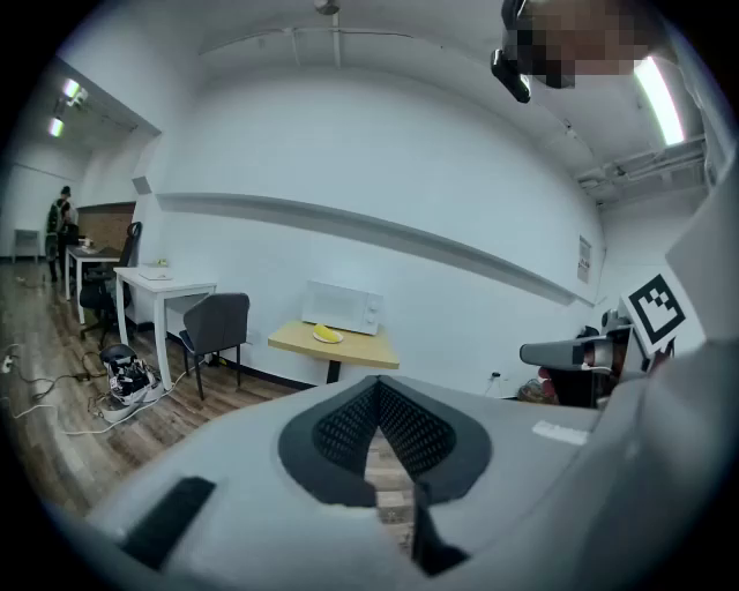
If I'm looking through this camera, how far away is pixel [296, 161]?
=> Estimated at 1.023 metres.
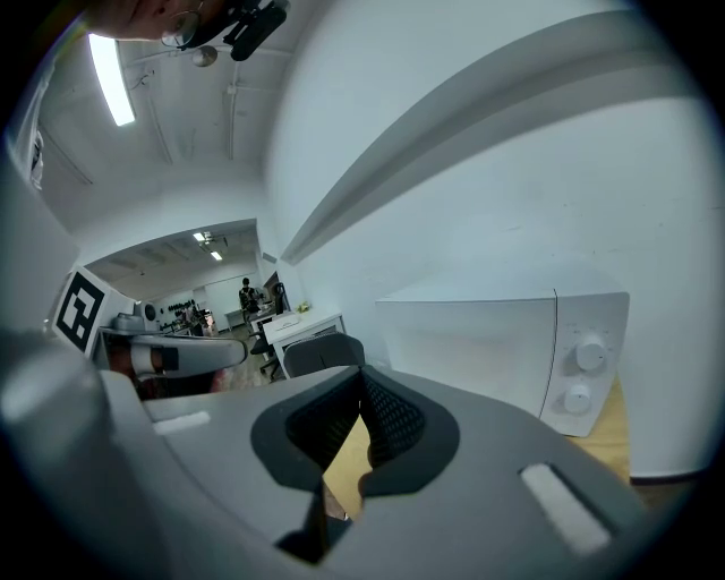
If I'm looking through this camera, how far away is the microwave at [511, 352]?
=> Estimated at 0.193 metres.
